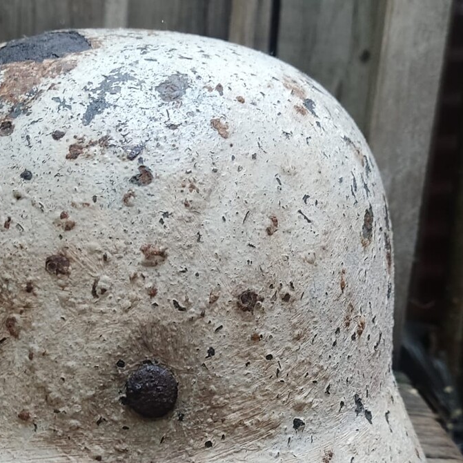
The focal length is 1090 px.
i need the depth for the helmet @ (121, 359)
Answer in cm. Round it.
Close to 35 centimeters.
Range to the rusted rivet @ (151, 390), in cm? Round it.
35 centimeters.
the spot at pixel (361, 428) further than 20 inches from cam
no
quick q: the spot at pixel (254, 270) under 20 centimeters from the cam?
no
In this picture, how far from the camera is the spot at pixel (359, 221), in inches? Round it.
It's 14 inches away.
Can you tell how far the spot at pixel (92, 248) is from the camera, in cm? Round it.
Estimated at 34 centimeters.
